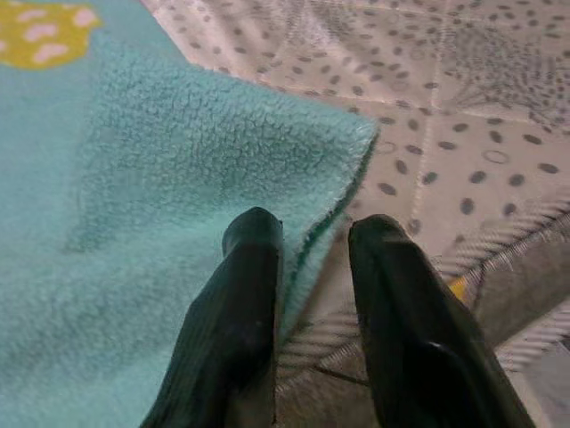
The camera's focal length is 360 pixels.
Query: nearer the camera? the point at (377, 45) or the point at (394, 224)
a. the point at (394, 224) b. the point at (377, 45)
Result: a
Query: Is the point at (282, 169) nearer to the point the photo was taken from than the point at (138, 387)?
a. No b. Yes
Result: a
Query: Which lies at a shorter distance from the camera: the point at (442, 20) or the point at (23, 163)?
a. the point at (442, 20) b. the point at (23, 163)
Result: b
